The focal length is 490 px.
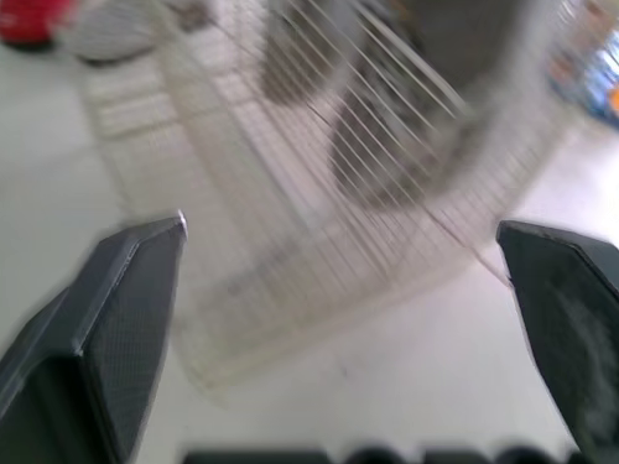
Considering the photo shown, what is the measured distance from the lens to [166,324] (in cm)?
9.3

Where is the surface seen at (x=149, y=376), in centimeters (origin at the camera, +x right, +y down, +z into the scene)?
(-2.7, 2.4, 8.2)

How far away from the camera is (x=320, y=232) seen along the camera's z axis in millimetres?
356

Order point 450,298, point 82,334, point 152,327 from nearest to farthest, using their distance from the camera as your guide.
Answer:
point 82,334 → point 152,327 → point 450,298

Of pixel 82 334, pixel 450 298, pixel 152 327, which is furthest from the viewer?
pixel 450 298

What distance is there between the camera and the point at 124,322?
0.071m

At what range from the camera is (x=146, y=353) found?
0.263 ft

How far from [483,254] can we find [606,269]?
0.913ft

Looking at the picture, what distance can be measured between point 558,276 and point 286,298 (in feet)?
0.841

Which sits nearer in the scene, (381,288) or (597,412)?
(597,412)

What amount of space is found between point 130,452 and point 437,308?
271 millimetres

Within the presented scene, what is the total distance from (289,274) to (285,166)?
0.100 metres

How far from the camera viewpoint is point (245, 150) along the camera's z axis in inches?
15.92

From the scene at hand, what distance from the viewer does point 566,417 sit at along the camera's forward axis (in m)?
0.081

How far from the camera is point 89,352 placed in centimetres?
6.1

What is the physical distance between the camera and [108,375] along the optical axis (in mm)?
66

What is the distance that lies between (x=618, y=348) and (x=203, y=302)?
11.20 inches

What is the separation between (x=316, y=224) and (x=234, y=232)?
0.061m

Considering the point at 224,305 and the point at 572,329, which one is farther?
the point at 224,305

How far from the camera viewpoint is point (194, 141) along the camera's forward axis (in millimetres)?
410

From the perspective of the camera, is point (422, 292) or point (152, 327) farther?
point (422, 292)

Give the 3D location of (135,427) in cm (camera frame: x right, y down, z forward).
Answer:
(-2.7, 3.1, 7.6)

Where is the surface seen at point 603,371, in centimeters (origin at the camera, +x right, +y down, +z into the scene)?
(4.3, 2.0, 7.1)
